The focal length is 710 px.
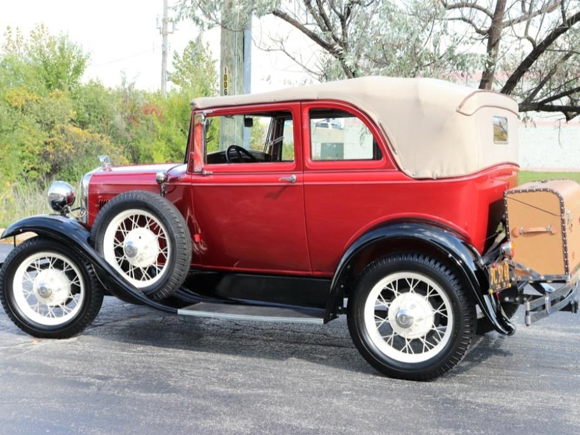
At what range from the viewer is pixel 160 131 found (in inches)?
777

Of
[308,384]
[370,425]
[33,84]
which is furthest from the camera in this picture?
[33,84]

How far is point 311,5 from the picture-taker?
1175cm

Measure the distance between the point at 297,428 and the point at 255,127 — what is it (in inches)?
161

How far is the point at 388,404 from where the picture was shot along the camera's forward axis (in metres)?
4.18

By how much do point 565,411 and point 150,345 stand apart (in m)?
3.05

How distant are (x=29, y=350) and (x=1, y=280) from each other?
721 mm

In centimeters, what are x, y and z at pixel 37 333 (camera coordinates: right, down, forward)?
(-200, 92, 558)

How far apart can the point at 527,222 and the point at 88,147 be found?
23.9m

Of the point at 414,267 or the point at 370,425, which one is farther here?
the point at 414,267

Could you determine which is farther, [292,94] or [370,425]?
[292,94]

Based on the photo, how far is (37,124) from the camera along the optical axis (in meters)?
26.1

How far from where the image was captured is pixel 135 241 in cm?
529

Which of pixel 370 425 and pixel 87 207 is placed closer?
pixel 370 425

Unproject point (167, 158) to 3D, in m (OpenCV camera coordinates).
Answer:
(-3.29, -1.60, 19.00)

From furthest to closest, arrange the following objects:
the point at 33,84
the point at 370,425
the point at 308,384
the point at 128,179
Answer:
1. the point at 33,84
2. the point at 128,179
3. the point at 308,384
4. the point at 370,425

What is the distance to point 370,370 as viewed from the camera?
4.88 m

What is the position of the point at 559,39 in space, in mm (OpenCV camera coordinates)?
(4556, -2998, 11882)

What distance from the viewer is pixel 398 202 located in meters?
4.78

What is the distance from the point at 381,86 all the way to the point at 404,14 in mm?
5714

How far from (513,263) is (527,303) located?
10.8 inches

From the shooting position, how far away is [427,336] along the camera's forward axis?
16.2 feet

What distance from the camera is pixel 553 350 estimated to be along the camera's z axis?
5.43 metres
